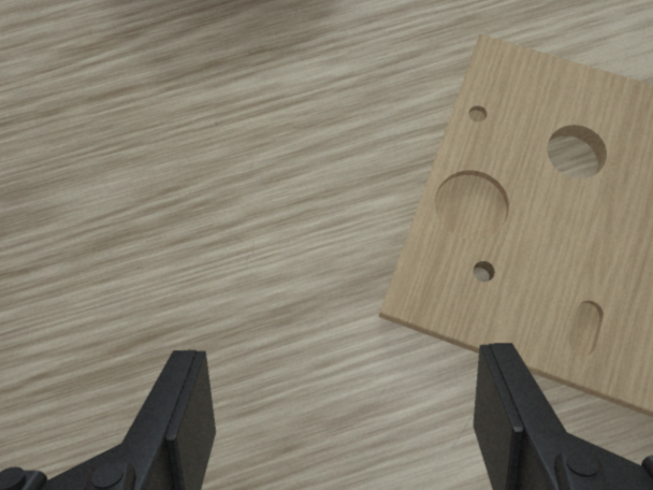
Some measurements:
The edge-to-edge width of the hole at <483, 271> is 0.3 inches.
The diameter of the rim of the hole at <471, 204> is 1.2 inches.
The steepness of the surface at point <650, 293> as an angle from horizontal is 0 degrees.
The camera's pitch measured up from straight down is 17 degrees.
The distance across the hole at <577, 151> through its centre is 1.0 inches.
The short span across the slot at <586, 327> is 0.4 inches.
